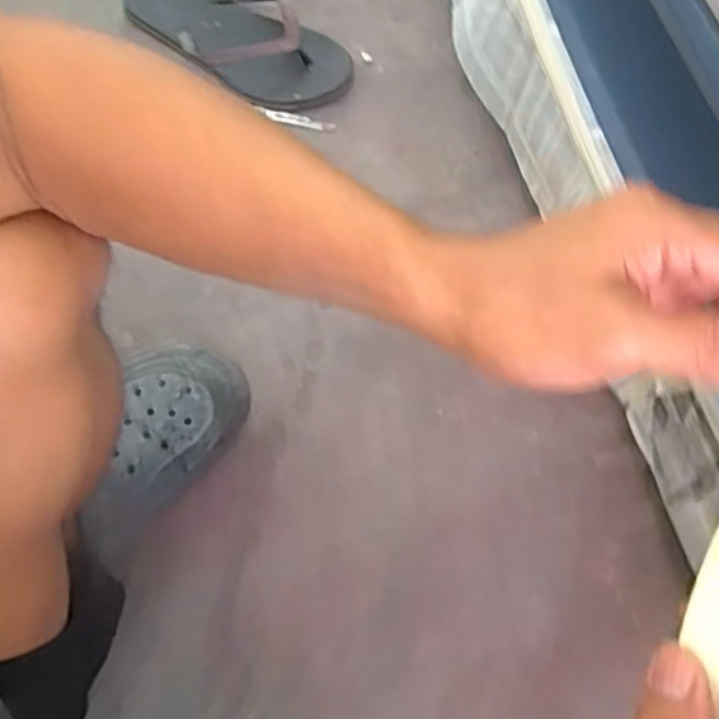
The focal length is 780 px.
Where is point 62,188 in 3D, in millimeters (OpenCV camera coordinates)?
(-124, -74, 325)

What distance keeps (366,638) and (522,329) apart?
45.4cm

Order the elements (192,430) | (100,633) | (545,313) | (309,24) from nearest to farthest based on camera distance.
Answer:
(545,313) → (100,633) → (192,430) → (309,24)

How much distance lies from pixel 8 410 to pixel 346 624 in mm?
401

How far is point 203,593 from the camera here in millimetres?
693

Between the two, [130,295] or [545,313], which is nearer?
[545,313]

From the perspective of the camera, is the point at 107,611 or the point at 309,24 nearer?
the point at 107,611

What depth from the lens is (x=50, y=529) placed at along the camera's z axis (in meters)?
0.395

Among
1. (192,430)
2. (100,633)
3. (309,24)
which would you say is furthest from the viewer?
(309,24)

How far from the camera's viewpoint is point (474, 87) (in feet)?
2.337

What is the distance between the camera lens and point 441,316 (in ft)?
0.928

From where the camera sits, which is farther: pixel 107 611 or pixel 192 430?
pixel 192 430

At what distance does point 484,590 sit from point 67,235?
460 mm

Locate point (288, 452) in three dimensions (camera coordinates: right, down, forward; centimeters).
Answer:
(-5.8, 7.0, 71.1)

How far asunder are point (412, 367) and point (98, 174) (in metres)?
0.427

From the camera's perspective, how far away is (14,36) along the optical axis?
0.296 metres

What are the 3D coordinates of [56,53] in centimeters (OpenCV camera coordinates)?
(-12.0, -12.2, 29.6)

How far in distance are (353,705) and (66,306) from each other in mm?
430

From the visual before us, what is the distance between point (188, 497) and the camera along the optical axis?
0.711 metres

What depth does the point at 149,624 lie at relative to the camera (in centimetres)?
69.0

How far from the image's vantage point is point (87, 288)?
1.167 feet

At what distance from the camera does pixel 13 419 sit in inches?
13.44

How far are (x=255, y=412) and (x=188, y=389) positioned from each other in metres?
0.078
